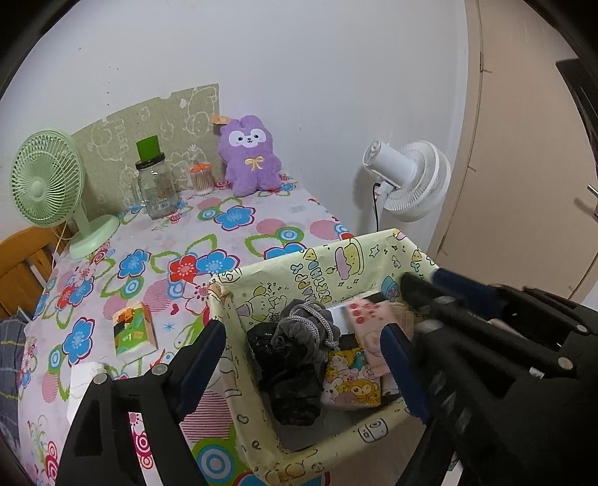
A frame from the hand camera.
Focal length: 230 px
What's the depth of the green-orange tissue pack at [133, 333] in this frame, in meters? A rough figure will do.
0.21 metres.
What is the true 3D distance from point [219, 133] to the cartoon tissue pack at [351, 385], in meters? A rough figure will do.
0.62 metres.
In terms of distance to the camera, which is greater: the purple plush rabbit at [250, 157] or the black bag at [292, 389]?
The purple plush rabbit.
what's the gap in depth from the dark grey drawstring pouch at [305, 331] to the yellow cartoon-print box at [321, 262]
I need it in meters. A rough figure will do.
0.04 metres.
